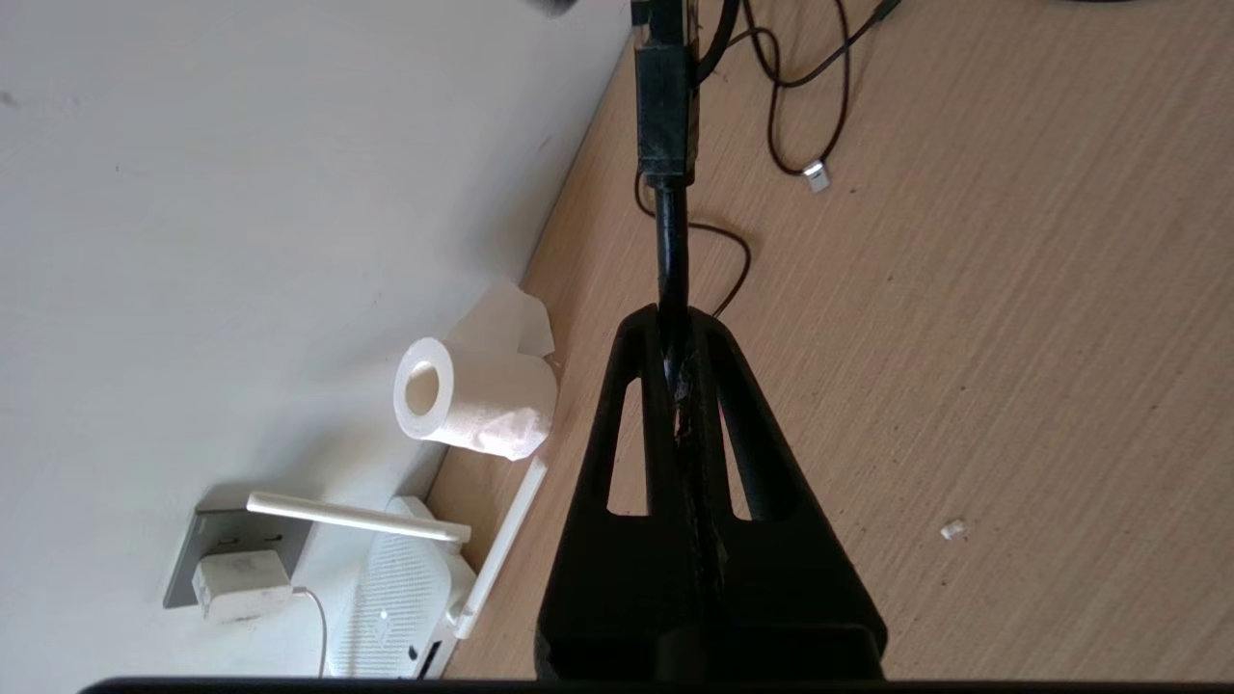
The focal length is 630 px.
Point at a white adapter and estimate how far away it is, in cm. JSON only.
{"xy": [240, 587], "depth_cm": 46.8}
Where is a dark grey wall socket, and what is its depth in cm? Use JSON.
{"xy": [217, 539], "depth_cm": 47.6}
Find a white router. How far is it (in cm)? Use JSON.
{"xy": [399, 599], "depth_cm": 53.8}
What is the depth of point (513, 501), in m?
0.480
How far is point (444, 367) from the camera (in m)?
0.431
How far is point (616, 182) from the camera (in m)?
0.486
